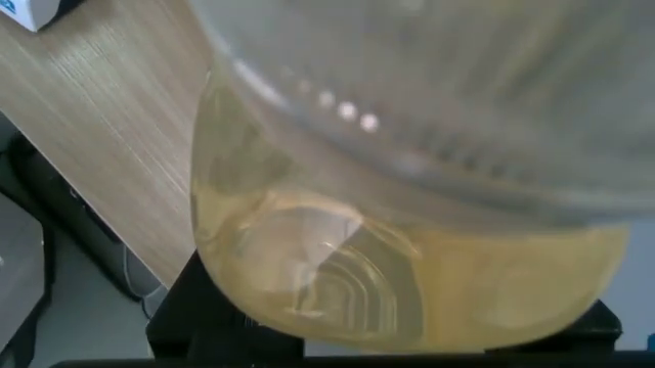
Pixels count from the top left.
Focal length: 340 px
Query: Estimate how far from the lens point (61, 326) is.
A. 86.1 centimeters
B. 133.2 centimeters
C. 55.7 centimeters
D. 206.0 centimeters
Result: A
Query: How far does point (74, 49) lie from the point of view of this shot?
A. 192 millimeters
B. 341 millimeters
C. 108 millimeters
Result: B
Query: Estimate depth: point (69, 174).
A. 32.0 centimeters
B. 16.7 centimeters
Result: A
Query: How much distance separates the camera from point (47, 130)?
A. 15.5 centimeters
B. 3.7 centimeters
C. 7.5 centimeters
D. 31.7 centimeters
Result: D
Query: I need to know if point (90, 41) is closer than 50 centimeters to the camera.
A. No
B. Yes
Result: B
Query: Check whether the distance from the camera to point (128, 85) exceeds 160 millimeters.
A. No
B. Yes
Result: B
